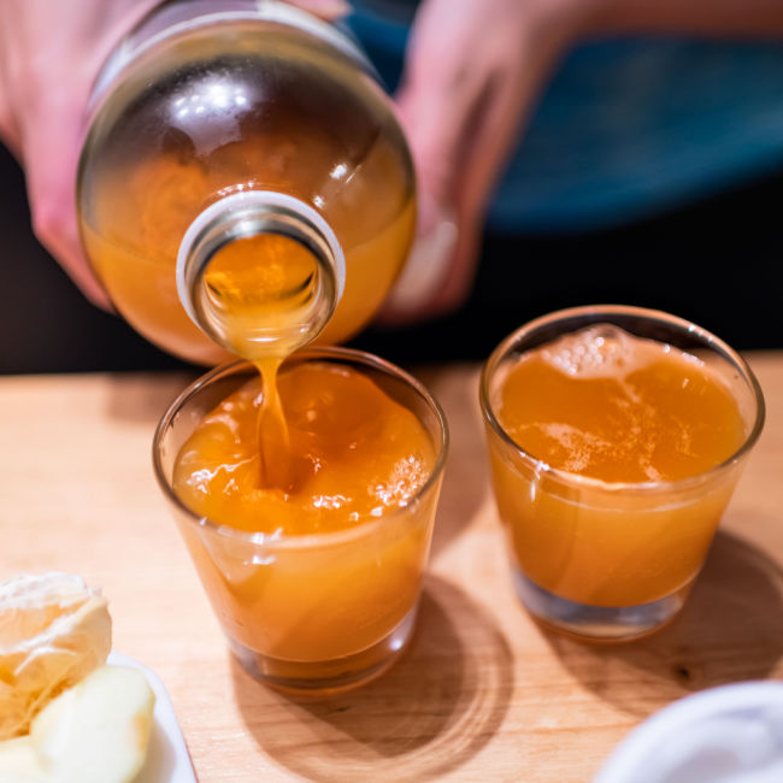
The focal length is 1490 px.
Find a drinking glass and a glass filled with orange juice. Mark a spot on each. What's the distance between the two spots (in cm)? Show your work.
Drinking glass: pixel (317, 572), depth ≈ 38.1 cm
Glass filled with orange juice: pixel (307, 510), depth ≈ 39.6 cm
Offset across the image ≈ 1.5 cm
Depth offset = 39.6 - 38.1 = 1.5 cm
Distance = √(offset across the image² + depth offset²) = √(1.5² + 1.5²) = 2.1 cm
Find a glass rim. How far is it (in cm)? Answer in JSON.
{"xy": [316, 536], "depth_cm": 37.4}
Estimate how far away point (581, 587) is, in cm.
42.1
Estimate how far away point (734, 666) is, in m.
0.42
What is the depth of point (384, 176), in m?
0.42
